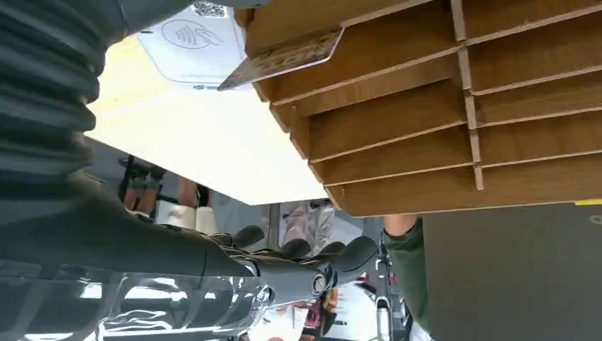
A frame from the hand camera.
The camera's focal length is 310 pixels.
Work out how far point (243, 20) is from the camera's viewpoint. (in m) 0.171 m
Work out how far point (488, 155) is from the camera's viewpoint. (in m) 0.183 m
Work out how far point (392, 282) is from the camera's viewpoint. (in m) 2.184 m
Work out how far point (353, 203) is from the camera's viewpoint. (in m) 0.247 m
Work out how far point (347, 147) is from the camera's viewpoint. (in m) 0.202 m
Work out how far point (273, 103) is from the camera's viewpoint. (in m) 0.185 m
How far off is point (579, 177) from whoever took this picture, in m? 0.181 m
